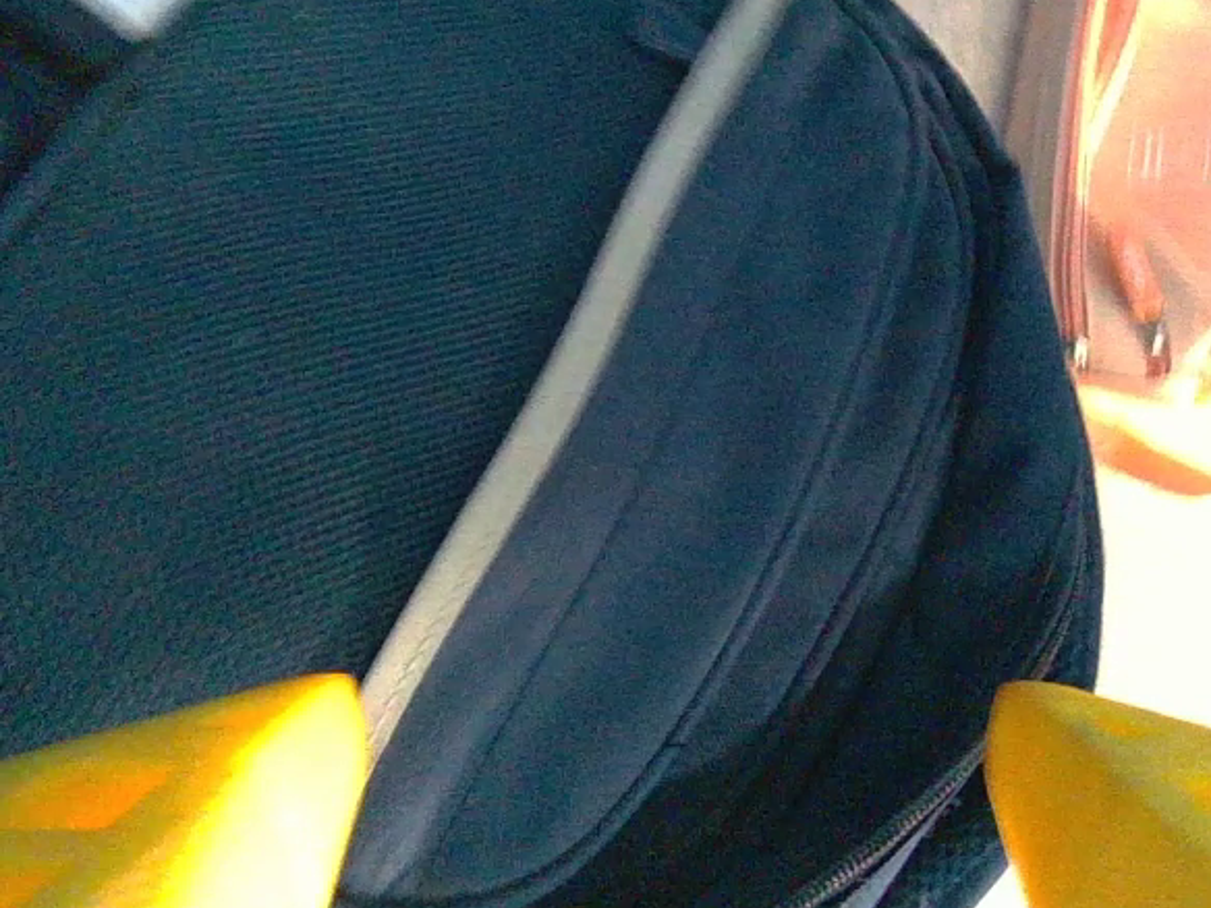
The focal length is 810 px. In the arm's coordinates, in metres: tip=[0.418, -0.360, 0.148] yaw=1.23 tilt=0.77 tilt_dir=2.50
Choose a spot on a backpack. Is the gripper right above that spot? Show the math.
Backpack: pixel (527, 330)
Where the gripper would land: (592, 694)
Gap right in the picture ≈ -0.014 m
Gap up in the picture ≈ 0.067 m
Picture right, in the arm's axes = (cos(yaw), sin(yaw)) = (cos(1.23), sin(1.23)) = (0.334, 0.942)
Picture up, in the arm's axes = (-sin(yaw), cos(yaw)) = (-0.942, 0.334)
Move = gap right · picture right + gap up · picture up = -0.014 · (0.334, 0.942) + 0.067 · (-0.942, 0.334) = (-0.068, 0.009) m
Goal = tip + move = (0.418, -0.360) + (-0.068, 0.009) = (0.350, -0.351) m
Length of the move = √((-0.068)² + 0.009²) = 0.069 m
Lined up (within 0.02 m)? 0.069 ≥ 0.02, so no
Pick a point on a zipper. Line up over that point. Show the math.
Zipper: pixel (886, 844)
Where the gripper would land: (592, 694)
Gap right in the picture ≈ 0.063 m
Gap up in the picture ≈ -0.031 m
Picture right, in the arm's axes = (cos(yaw), sin(yaw)) = (cos(1.23), sin(1.23)) = (0.334, 0.942)
Picture up, in the arm's axes = (-sin(yaw), cos(yaw)) = (-0.942, 0.334)
Move = gap right · picture right + gap up · picture up = 0.063 · (0.334, 0.942) + (-0.031) · (-0.942, 0.334) = (0.050, 0.049) m
Goal = tip + move = (0.418, -0.360) + (0.050, 0.049) = (0.468, -0.311) m
Length of the move = √(0.050² + 0.049²) = 0.070 m
Lined up already (within 0.02 m)? 0.070 ≥ 0.02, so no
